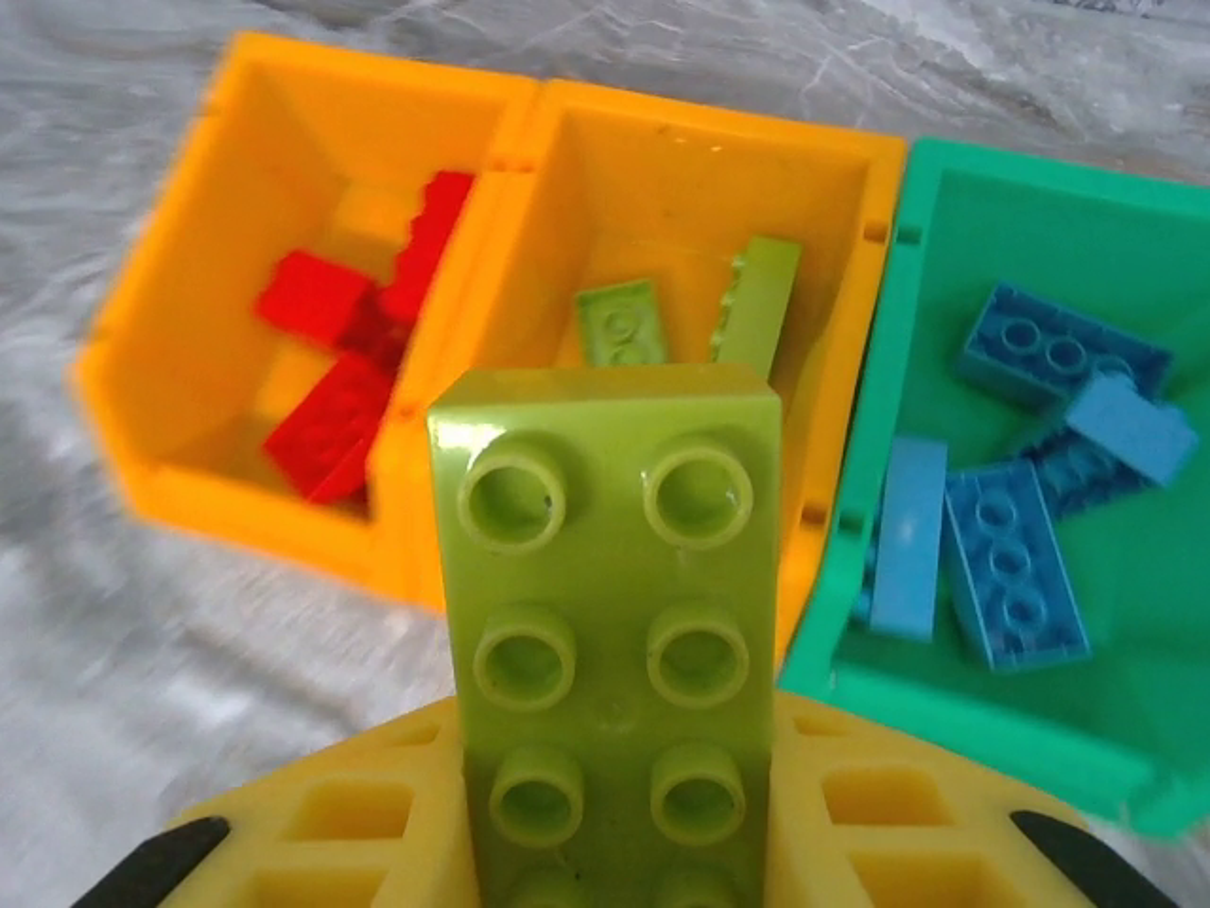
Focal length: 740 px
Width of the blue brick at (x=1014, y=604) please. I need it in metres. 0.035 metres
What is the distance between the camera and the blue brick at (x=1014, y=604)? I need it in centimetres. 23.8 centimetres
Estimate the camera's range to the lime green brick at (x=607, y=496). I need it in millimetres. 65 millimetres
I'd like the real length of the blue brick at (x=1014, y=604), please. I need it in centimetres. 6.5 centimetres
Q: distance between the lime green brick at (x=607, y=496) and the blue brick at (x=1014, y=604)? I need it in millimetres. 222 millimetres
